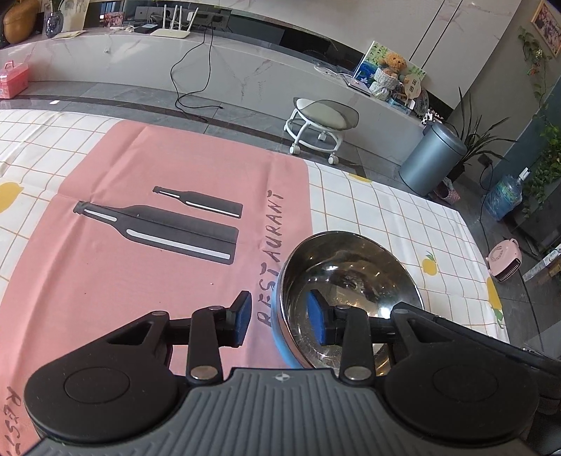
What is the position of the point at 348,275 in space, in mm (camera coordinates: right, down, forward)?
(51, 32, 195)

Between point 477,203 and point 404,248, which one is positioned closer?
point 404,248

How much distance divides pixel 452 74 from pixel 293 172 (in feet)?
5.15

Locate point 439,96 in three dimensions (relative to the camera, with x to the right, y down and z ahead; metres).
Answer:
(0.990, -0.864, 1.256)

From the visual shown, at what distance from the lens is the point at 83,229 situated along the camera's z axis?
0.19m

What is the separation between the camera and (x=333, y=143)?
3.612ft

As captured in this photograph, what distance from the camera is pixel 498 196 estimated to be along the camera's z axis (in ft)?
5.26

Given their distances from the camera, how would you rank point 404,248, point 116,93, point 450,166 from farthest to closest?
point 450,166, point 116,93, point 404,248

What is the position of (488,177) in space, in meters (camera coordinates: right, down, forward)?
(1.760, -0.483, 1.669)

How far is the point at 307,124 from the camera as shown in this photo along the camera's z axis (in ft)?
3.30

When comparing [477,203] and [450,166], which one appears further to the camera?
[477,203]

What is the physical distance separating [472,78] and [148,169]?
6.046 ft

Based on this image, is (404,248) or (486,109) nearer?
(404,248)

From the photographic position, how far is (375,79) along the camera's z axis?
1183 millimetres

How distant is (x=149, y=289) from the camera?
186 millimetres

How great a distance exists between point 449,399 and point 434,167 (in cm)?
141.8

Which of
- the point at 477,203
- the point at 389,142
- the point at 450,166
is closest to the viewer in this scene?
the point at 450,166

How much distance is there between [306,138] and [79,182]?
3.264 feet

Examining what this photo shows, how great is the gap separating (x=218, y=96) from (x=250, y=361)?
1270 millimetres

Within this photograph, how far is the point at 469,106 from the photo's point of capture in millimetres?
1240

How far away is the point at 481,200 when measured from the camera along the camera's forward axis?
1.75 metres

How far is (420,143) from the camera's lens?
119.9 centimetres

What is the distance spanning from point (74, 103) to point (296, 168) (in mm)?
1270
